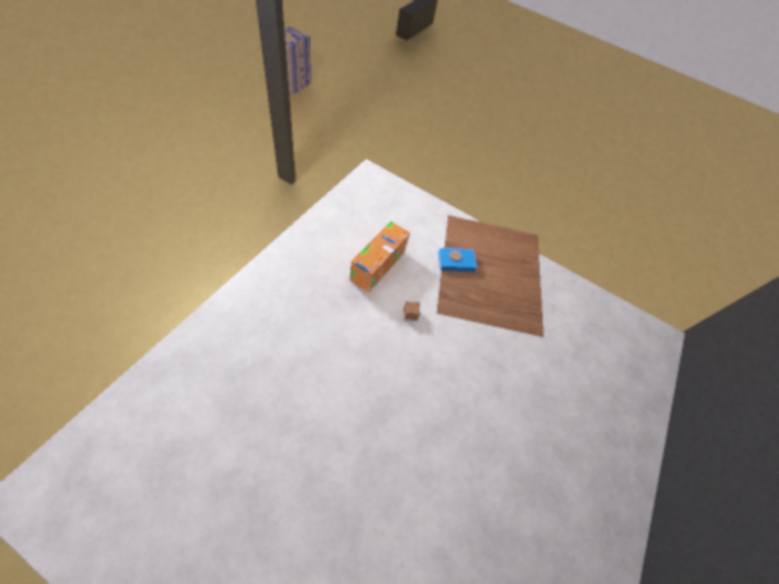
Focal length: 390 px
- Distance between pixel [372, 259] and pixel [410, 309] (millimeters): 151
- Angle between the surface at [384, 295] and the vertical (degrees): 90
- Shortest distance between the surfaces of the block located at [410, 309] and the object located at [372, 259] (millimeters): 92
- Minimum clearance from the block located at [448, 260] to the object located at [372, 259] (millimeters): 92
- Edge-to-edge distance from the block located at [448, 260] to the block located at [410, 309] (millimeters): 141
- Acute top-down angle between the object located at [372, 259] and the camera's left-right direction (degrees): 56
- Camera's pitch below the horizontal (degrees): 56
